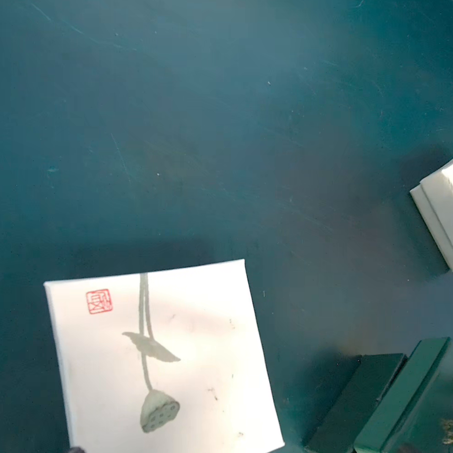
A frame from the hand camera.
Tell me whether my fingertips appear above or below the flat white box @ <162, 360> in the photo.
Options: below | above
below
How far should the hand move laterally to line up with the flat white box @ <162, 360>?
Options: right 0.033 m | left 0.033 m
left 0.033 m
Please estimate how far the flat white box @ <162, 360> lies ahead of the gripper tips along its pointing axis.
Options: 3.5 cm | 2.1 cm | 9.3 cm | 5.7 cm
3.5 cm
